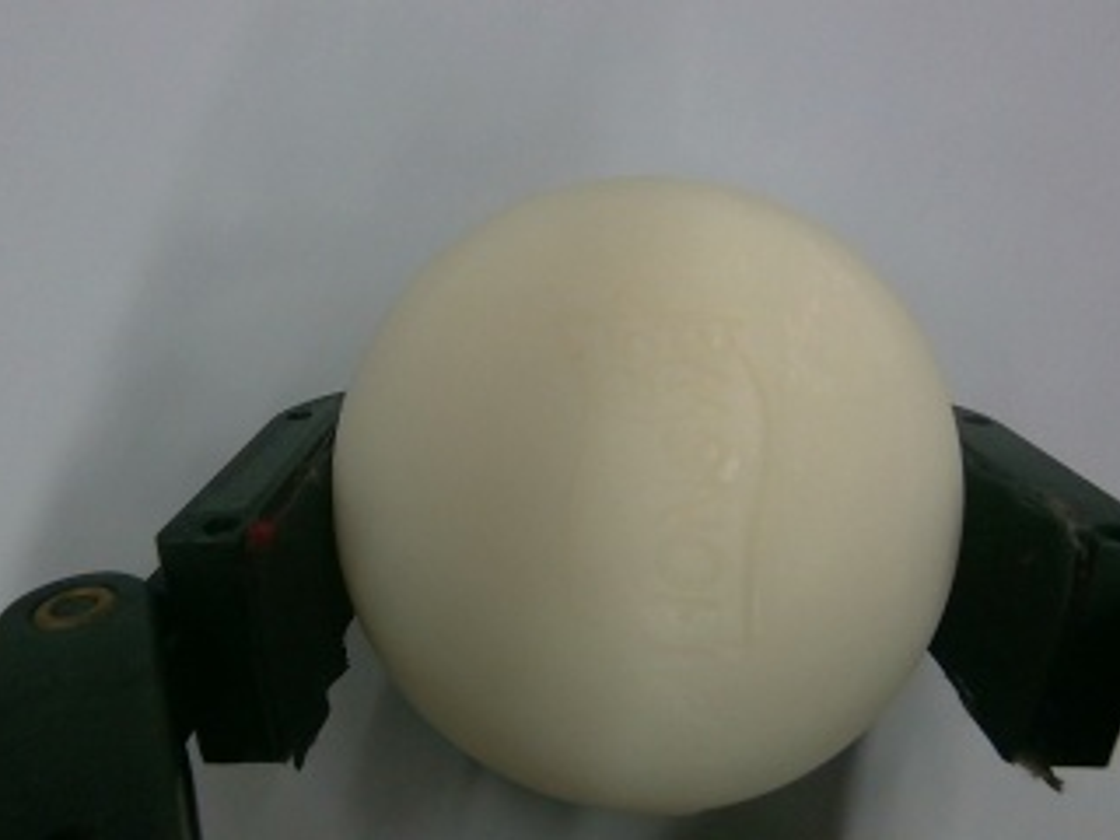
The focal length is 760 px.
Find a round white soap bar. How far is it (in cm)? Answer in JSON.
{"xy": [652, 477], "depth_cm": 6.9}
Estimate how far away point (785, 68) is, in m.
0.127
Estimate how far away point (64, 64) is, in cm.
13.4
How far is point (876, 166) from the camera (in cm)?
12.4
